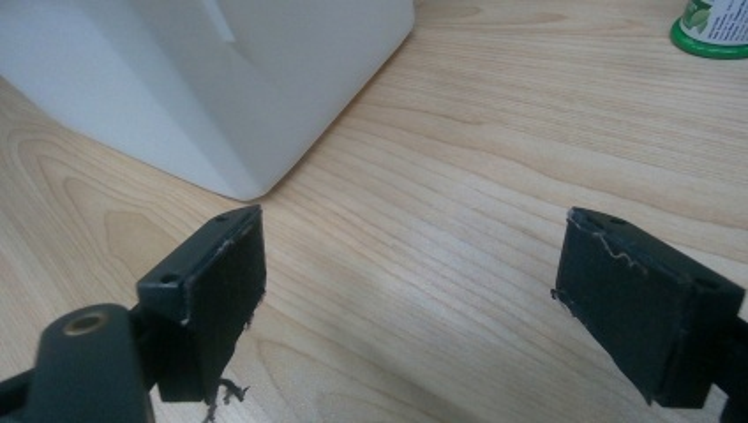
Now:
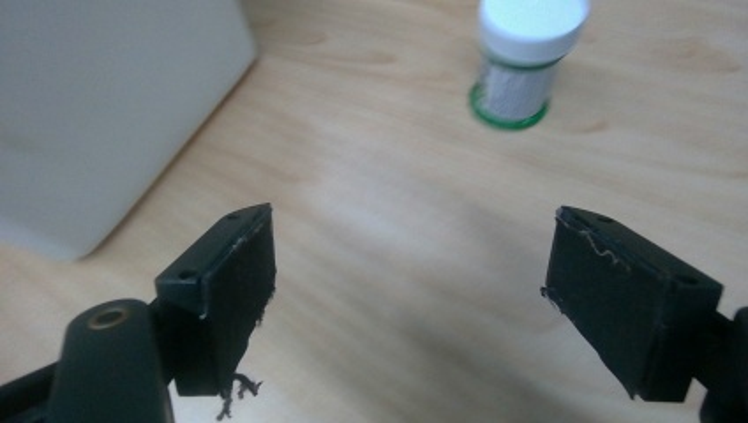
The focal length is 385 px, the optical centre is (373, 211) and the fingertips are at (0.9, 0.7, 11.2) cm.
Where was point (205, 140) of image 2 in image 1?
[369, 98]
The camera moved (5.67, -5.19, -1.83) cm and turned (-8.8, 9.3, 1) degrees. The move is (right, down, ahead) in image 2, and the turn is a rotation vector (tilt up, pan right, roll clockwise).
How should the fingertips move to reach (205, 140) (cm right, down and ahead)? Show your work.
In image 1: (369, 98)
Lens distortion: small
Corrected for the turn = (369, 98) rotated by (8.8, -9.3, -1) degrees = (301, 28)
Disparity in y = 28 - 140 = -112 px
Pixels from centre = 28 - 211 = -183 px
Depth = (focal length × move down - pixels from centre × move ahead) / disparity = (385 × (-5.19) - (-183) × (-1.83)) / (-112) = (-1998.15 - 334.89) / (-112) = -2333.04 / (-112) = 20.8 cm
Right of the camera = (x - centre x) × depth / focal length = (205 - 373) × 20.8 / 385 = -9.1 cm
Down from the camera = (y - centre y) × depth / focal length = (140 - 211) × 20.8 / 385 = -3.8 cm
Offset = (right, down, depth) - fingertips = (-9.1, -3.8, 20.8) - (0.9, 0.7, 11.2) = (-10.0, -4.5, 9.6) cm
Between the fingers? no
